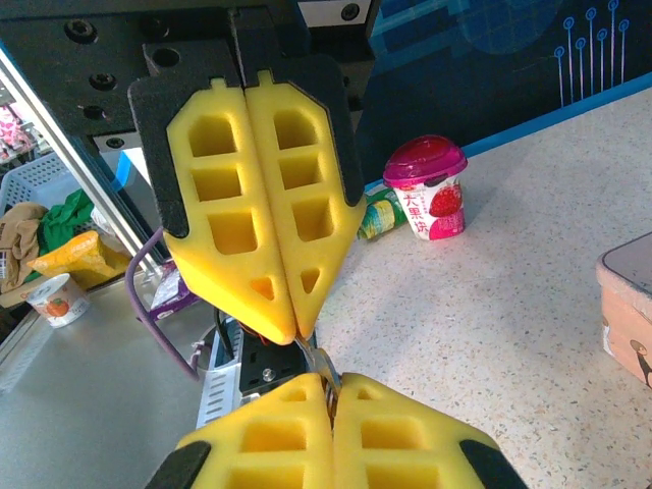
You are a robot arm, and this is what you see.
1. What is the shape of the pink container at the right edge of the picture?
The container is rectangular with rounded corners.
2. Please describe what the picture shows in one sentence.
The picture shows yellow and black gripper fingers with a small metallic object between their tips, above a speckled tabletop that holds a pink-lidded cup, a green and yellow package and a pink container, with a grey surface and assorted items to the left.
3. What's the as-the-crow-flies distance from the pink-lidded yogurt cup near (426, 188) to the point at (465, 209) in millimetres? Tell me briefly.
It's about 117 mm.
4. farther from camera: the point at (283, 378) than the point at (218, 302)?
yes
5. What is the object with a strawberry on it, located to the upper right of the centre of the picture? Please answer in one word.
Cup
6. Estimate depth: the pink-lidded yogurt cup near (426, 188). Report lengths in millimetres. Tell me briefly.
That's 458 mm.
